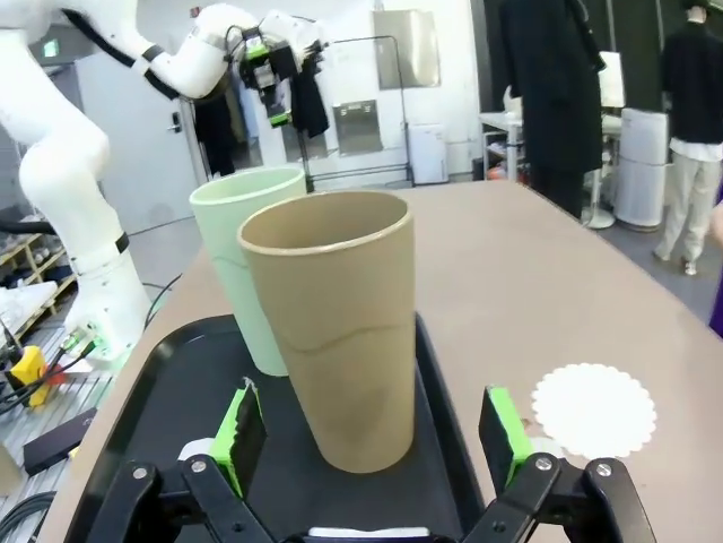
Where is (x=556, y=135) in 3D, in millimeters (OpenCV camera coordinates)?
(903, -701, 1729)

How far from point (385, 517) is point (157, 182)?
403.9 cm

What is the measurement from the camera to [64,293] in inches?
103.71

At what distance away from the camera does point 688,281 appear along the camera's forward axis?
5.999 feet

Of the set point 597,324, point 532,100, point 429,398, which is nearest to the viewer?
point 429,398

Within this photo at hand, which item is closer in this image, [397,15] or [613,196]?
[613,196]

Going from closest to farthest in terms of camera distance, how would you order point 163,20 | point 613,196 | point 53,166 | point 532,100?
point 53,166 → point 532,100 → point 613,196 → point 163,20

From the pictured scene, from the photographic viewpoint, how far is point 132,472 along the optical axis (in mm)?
87

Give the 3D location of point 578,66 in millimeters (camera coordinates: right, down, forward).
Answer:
(972, -990, 1523)

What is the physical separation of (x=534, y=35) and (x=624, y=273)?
1.73 metres

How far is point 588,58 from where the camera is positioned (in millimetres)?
1525

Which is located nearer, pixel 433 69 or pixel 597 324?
pixel 597 324

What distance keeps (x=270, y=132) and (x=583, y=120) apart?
9.247 ft

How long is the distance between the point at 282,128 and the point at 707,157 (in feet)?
11.15

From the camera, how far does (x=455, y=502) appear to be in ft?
0.68

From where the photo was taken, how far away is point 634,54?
331.7cm

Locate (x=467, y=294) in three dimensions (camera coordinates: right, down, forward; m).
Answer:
(0.104, 0.013, 0.416)

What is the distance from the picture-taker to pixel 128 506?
0.07 metres

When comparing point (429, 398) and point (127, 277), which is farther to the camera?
point (127, 277)

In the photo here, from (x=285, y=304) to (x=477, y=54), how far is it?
4.14m

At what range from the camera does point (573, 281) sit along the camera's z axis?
16.15 inches

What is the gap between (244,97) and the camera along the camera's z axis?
3.36m

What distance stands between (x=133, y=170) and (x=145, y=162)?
149 millimetres
